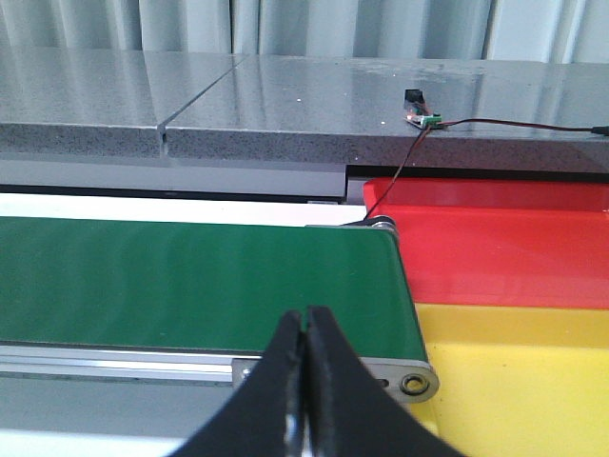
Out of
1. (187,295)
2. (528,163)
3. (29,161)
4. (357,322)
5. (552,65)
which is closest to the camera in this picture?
(357,322)

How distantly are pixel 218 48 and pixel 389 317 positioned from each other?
1004mm

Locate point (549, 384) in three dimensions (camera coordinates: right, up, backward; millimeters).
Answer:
(177, -119, -338)

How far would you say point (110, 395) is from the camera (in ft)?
1.059

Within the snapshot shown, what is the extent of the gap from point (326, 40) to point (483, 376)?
98.8 centimetres

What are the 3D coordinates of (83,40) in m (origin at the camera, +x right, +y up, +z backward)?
(-0.552, 0.447, -1.195)

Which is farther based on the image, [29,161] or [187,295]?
[29,161]

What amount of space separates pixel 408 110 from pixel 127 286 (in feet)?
1.480

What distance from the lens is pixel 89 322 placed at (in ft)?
0.938

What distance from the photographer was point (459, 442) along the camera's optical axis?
0.971ft

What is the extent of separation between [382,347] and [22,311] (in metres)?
0.222

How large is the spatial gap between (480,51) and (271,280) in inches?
40.37

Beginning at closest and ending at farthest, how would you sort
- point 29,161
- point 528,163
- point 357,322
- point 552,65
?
1. point 357,322
2. point 528,163
3. point 29,161
4. point 552,65

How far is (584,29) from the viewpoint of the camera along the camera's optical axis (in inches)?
41.25

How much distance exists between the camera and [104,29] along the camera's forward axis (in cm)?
119.5

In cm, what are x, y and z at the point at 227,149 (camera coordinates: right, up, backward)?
(-8.9, 8.2, -56.6)

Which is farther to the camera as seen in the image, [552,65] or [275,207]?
[552,65]

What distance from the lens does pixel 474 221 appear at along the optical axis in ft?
1.842

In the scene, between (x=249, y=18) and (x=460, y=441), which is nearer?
(x=460, y=441)

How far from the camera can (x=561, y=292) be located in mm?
440

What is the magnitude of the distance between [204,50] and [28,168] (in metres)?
0.657

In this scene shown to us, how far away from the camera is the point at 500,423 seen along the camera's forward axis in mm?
308

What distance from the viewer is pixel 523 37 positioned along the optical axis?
1.084 metres
